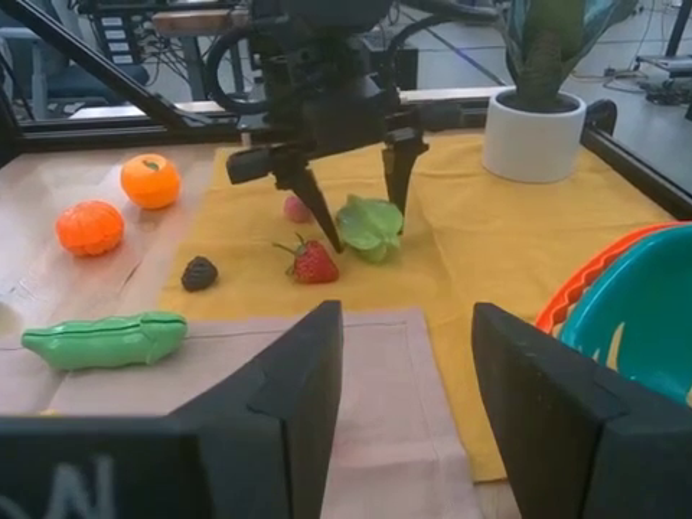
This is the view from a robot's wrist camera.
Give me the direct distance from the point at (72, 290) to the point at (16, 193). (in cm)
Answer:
roughly 22.7 cm
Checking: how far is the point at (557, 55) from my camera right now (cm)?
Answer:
roughly 43.2 cm
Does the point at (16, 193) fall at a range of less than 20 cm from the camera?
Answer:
no
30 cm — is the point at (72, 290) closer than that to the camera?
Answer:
no
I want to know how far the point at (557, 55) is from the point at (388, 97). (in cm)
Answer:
roughly 23.2 cm
